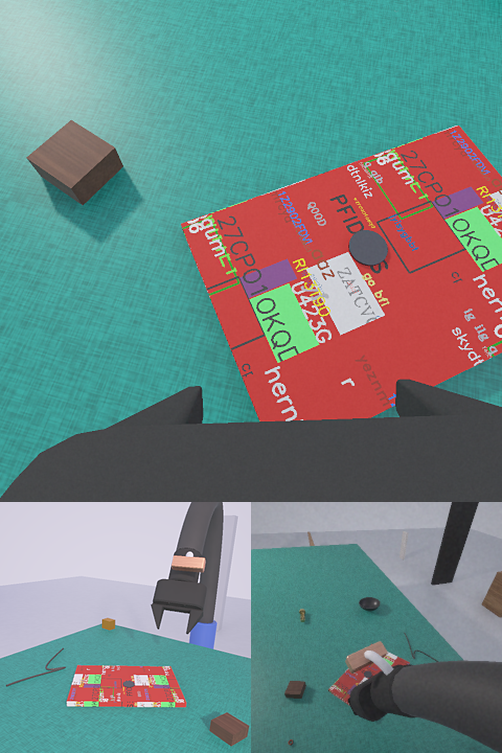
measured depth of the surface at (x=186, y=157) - 29 cm
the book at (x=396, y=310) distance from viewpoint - 23 cm
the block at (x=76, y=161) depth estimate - 26 cm
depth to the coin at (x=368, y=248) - 25 cm
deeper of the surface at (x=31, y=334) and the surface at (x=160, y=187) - the surface at (x=160, y=187)
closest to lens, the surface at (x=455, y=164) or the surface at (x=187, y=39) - the surface at (x=455, y=164)
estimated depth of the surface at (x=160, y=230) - 26 cm
